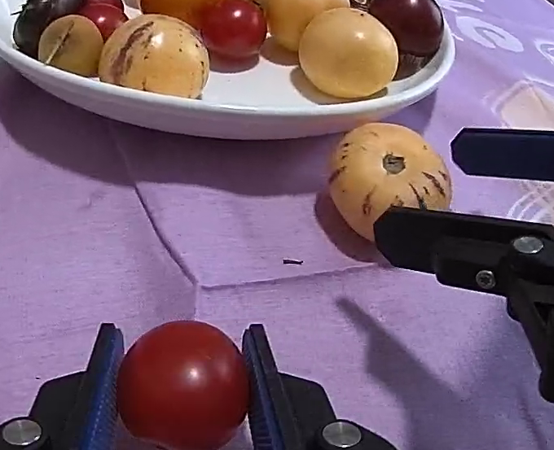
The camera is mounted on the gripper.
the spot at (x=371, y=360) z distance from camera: 15.4 cm.
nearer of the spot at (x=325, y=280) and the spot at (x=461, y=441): The spot at (x=461, y=441).
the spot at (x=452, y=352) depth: 16.1 cm.
